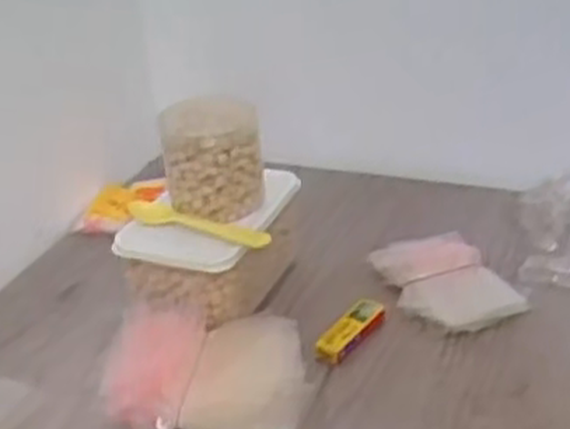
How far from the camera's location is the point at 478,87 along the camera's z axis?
100.0cm

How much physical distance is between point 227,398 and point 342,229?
0.32 meters

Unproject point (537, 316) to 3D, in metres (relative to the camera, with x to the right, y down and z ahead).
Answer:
(0.250, 0.100, 0.923)

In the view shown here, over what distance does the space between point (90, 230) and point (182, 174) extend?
23.9 cm

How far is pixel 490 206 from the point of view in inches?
43.69

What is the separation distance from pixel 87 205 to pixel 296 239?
0.840 feet

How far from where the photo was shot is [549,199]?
1103mm

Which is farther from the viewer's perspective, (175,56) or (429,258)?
(429,258)

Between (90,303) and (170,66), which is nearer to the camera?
(170,66)

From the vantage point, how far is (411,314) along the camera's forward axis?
36.44 inches

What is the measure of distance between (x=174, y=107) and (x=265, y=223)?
0.15 m

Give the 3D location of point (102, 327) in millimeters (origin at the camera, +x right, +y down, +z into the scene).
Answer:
(-184, 114, 933)

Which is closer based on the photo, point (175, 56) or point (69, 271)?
point (175, 56)

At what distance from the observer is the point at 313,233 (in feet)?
3.42

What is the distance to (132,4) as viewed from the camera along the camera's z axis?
0.71 metres

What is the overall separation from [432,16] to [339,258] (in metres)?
0.29

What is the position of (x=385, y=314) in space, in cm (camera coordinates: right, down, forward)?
(10.0, 9.9, 92.0)

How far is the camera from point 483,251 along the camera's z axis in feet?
3.33

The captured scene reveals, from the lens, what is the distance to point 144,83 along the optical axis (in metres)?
0.88

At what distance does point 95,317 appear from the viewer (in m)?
0.95

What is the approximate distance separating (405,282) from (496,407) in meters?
0.20
